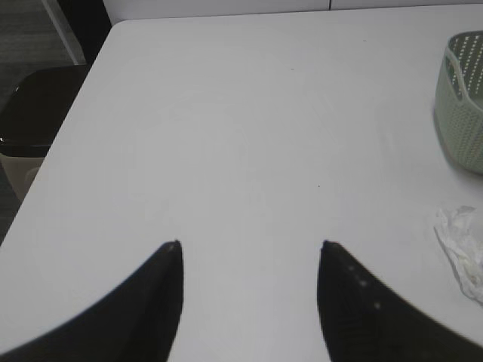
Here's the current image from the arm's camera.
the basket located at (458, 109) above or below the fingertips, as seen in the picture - above
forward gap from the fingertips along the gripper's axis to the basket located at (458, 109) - 266 millimetres
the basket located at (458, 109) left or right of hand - right
